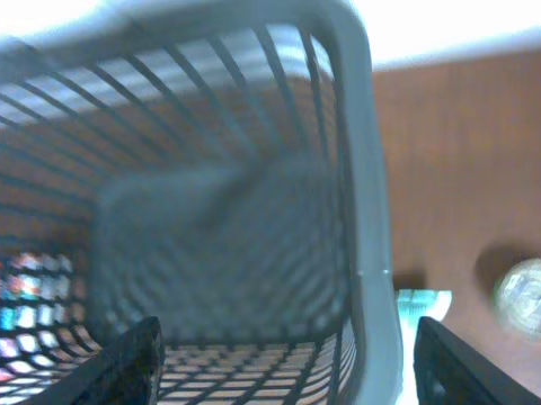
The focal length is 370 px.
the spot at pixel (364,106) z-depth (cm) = 16.1
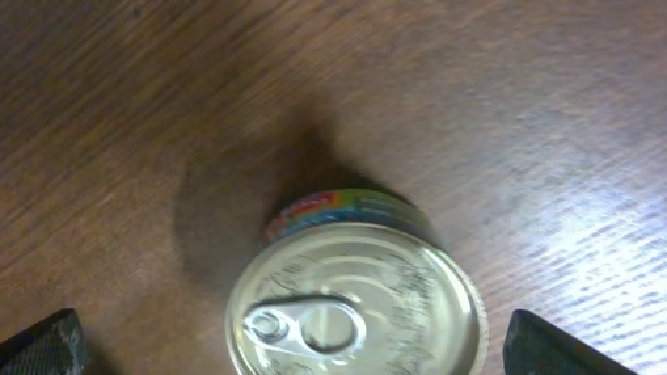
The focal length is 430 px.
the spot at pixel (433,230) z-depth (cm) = 15.1
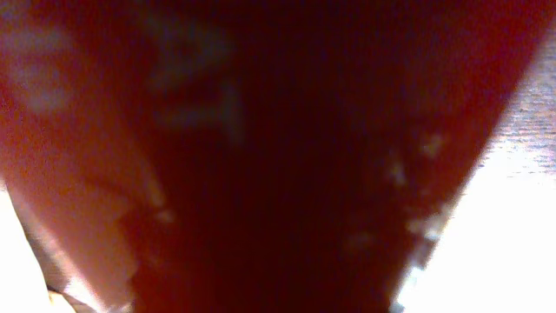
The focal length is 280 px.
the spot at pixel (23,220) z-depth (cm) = 11.1
